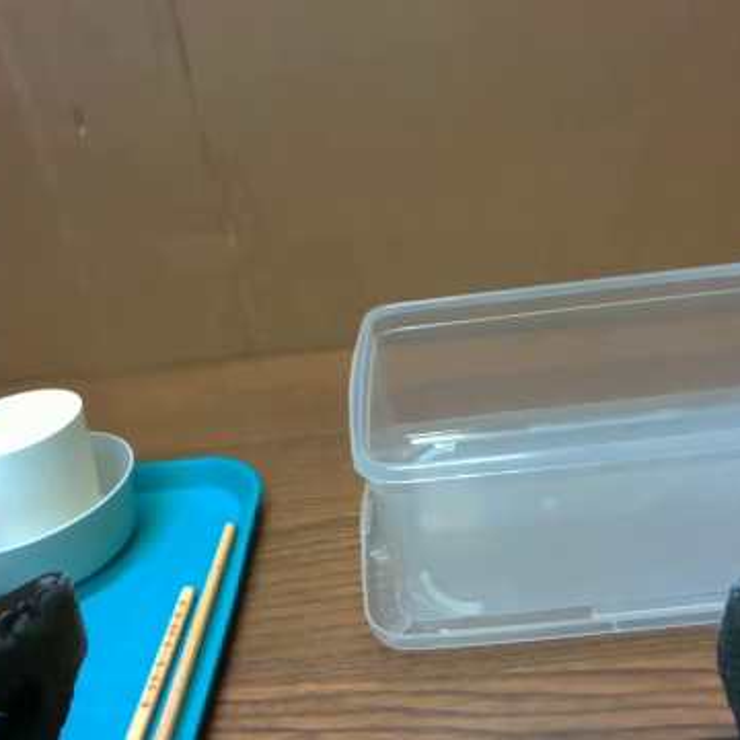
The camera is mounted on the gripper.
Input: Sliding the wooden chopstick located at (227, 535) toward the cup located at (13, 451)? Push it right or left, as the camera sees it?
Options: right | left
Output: left
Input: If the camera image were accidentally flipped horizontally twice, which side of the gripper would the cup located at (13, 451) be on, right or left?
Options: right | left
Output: left
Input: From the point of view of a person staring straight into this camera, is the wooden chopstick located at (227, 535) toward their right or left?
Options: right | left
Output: right
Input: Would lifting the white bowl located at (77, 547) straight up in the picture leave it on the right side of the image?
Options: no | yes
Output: no
